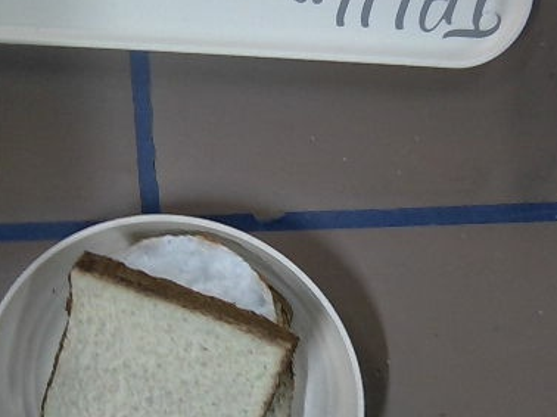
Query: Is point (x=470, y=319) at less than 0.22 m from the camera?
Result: nope
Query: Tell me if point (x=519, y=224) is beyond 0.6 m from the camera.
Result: nope
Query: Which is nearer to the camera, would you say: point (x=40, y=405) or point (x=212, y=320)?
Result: point (x=212, y=320)
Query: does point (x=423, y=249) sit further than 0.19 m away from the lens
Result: yep
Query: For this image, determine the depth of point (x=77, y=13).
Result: 0.363 m
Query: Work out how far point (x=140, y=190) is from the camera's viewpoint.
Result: 0.371 m
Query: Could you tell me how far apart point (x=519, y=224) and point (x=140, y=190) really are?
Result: 0.198 m
